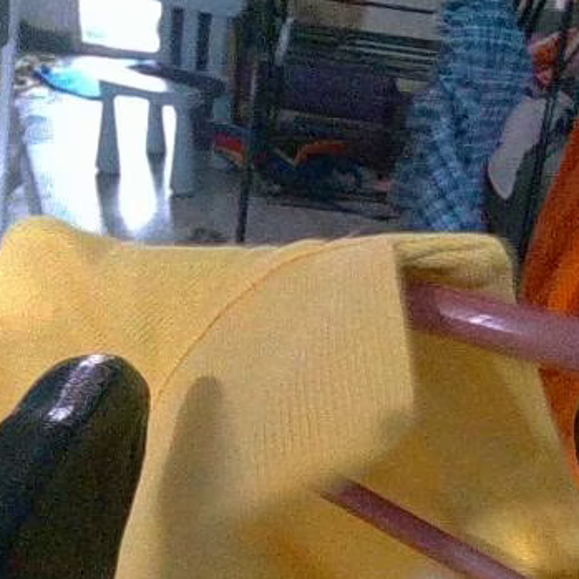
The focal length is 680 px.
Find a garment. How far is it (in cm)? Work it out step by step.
Pixel: (458, 115)
Opposite edges: (428, 87), (507, 113)
Size in the image = √((507 - 428)² + (113 - 87)²) = 83 px
Real size ≈ 9.3 cm
Distance from the camera = focal length · real size / size in the image = 680 · 9.3 / 83 = 76.2 cm
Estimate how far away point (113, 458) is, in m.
0.085
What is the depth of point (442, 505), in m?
0.134
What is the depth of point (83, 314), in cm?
13.8
